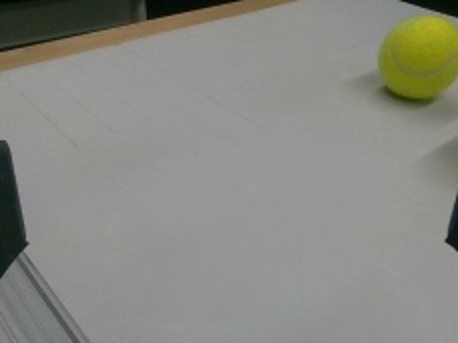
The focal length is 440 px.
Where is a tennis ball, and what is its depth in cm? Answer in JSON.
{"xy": [422, 49], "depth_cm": 33.4}
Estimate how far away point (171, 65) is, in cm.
41.7
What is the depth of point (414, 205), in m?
0.27
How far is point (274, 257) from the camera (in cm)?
22.7
